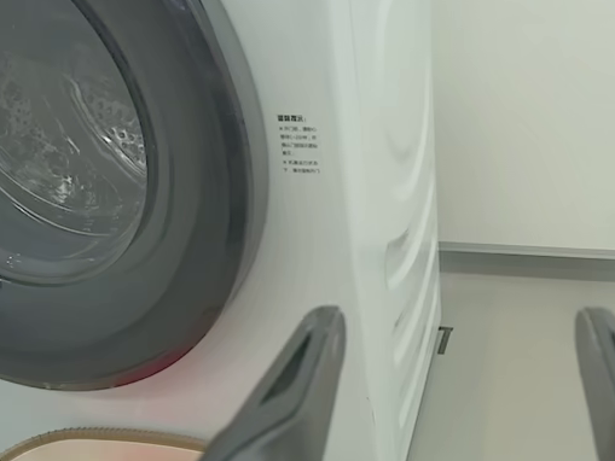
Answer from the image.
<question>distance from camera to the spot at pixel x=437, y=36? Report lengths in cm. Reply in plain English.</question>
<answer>The spot at pixel x=437, y=36 appears at a camera distance of 97.3 centimetres.</answer>
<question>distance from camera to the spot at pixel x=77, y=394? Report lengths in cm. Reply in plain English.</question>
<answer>The spot at pixel x=77, y=394 appears at a camera distance of 61.9 centimetres.</answer>
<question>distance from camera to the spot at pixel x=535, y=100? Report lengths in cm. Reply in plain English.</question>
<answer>The spot at pixel x=535, y=100 appears at a camera distance of 95.4 centimetres.</answer>
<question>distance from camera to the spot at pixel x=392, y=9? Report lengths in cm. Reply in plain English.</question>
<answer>The spot at pixel x=392, y=9 appears at a camera distance of 60.4 centimetres.</answer>
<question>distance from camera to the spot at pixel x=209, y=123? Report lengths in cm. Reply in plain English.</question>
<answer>The spot at pixel x=209, y=123 appears at a camera distance of 43.5 centimetres.</answer>
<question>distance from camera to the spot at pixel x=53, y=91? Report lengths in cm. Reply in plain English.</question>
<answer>The spot at pixel x=53, y=91 appears at a camera distance of 53.3 centimetres.</answer>
